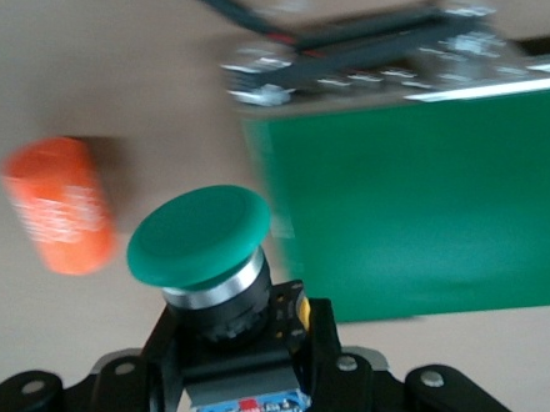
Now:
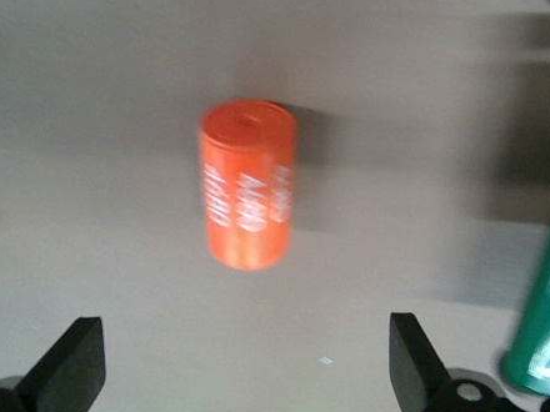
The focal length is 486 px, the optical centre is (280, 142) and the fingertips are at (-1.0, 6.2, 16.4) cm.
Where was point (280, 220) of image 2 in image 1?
[95, 229]
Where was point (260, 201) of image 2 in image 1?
[68, 218]
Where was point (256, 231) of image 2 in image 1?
[76, 242]
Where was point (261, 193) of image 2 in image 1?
[65, 211]
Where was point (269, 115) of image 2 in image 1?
[59, 147]
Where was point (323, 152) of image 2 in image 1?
[122, 167]
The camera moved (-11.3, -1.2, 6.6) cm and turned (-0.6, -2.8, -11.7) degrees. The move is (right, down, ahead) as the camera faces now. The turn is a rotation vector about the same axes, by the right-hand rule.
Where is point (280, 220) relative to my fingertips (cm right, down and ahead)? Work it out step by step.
Same point in image 1: (95, 229)
Lens distortion: small
Without the rotation = (95, 229) rotated by (0.6, 2.8, 11.7) degrees = (109, 186)
Shift in x = 109 - 280 = -171 px
Pixels from centre = 109 - 280 = -171 px
Depth = (focal length * move right - pixels from centre * move ahead) / shift = (486 * (-11.3) - (-171) * 6.6) / (-171) = (-5491.8 - (-1128.6)) / (-171) = -4363.2 / (-171) = 25.5 cm
Right of the camera = (x - centre x) * depth / focal length = (280 - 280) * 25.5 / 486 = 0.0 cm
Down from the camera = (y - centre y) * depth / focal length = (220 - 142) * 25.5 / 486 = 4.1 cm
Offset = (right, down, depth) - fingertips = (0.0, 4.1, 25.5) - (-1.0, 6.2, 16.4) = (1.0, -2.1, 9.1) cm
Would closing now pinch that exact spot? no
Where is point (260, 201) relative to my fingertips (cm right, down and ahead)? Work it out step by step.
Same point in image 1: (68, 218)
Lens distortion: small
Without the rotation = (68, 218) rotated by (0.6, 2.8, 11.7) degrees = (86, 170)
Shift in x = 86 - 260 = -174 px
Pixels from centre = 86 - 280 = -194 px
Depth = (focal length * move right - pixels from centre * move ahead) / shift = (486 * (-11.3) - (-194) * 6.6) / (-174) = (-5491.8 - (-1280.4)) / (-174) = -4211.4 / (-174) = 24.2 cm
Right of the camera = (x - centre x) * depth / focal length = (260 - 280) * 24.2 / 486 = -1.0 cm
Down from the camera = (y - centre y) * depth / focal length = (201 - 142) * 24.2 / 486 = 2.9 cm
Offset = (right, down, depth) - fingertips = (-1.0, 2.9, 24.2) - (-1.0, 6.2, 16.4) = (0.0, -3.3, 7.8) cm
Would closing now pinch that exact spot? no
